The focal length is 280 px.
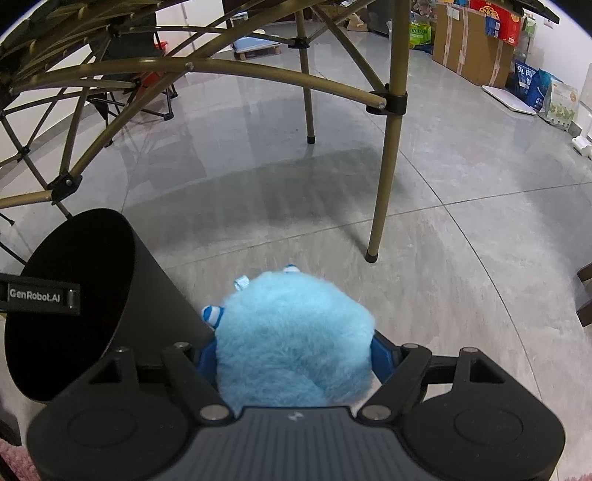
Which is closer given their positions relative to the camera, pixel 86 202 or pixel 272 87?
pixel 86 202

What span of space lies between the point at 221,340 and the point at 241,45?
1.884 metres

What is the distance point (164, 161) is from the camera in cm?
75.1

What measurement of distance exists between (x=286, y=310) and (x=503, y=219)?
2.253 feet

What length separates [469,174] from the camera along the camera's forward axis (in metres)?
0.629

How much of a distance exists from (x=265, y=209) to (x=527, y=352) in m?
0.623

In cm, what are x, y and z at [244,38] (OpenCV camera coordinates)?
(-33.5, -146.1, 127.6)

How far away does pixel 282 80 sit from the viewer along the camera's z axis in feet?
0.670

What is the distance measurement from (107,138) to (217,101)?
96.9 centimetres

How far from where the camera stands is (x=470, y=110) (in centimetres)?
87.4

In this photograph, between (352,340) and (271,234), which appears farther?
(271,234)

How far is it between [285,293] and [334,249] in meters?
0.413

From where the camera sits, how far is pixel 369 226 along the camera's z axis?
54.6 centimetres

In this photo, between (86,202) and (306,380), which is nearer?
(306,380)

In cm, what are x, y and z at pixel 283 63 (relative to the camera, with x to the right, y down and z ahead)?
(-8.0, -115.4, 124.3)

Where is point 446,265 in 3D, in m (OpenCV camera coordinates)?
(0.293, -0.004, 0.484)

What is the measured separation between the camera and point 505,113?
912 millimetres

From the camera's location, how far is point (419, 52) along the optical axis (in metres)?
1.484

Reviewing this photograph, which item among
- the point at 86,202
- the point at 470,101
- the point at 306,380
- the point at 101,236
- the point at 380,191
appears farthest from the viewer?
the point at 470,101

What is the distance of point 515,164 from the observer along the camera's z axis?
66.7cm

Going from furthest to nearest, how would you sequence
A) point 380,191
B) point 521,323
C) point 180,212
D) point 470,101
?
point 470,101
point 180,212
point 521,323
point 380,191

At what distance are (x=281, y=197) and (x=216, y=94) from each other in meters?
0.818

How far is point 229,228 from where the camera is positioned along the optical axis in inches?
22.38
